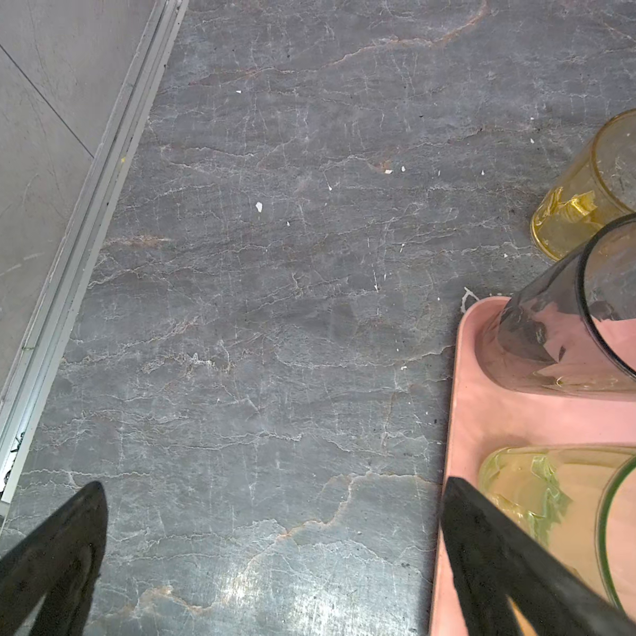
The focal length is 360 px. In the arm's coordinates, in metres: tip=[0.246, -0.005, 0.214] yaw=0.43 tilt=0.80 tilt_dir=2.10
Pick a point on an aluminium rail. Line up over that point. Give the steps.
Aluminium rail: at (75, 275)
Going straight down, the gripper lands at: (298, 456)
Offset right in the image ~ -0.227 m
Offset up in the image ~ 0.163 m
Image right, in the arm's axes = (cos(yaw), sin(yaw)) = (cos(0.43), sin(0.43)) = (0.909, 0.417)
Image up, in the arm's axes = (-sin(yaw), cos(yaw)) = (-0.417, 0.909)
Move = offset right * image right + offset up * image up = -0.227 * (0.909, 0.417) + 0.163 * (-0.417, 0.909) = (-0.274, 0.054) m
Target = tip + move = (0.246, -0.005) + (-0.274, 0.054) = (-0.028, 0.049) m
Length of the move = sqrt((-0.274)**2 + 0.054**2) = 0.279 m
Lined up to begin with (within 0.02 m)? 0.279 >= 0.02, so no
